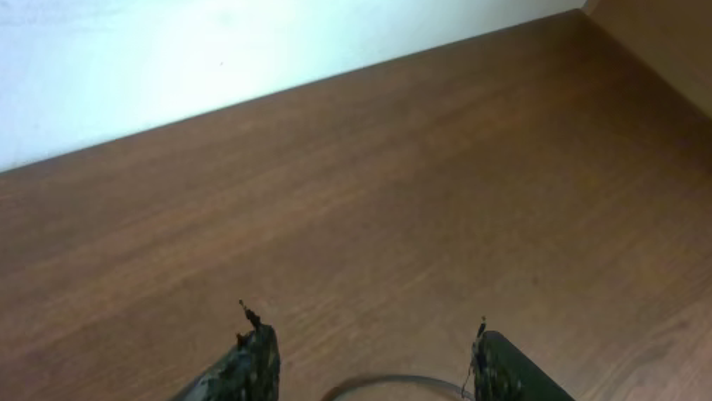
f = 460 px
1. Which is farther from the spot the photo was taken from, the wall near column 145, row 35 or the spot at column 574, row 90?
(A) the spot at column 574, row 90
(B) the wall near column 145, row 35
A
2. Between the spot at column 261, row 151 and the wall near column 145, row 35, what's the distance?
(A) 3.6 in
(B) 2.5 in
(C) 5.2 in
C
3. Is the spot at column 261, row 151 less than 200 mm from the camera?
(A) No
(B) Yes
A
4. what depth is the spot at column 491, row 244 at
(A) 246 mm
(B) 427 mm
B
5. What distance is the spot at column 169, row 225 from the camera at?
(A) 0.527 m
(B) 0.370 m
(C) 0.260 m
B
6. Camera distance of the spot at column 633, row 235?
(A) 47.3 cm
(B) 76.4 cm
A
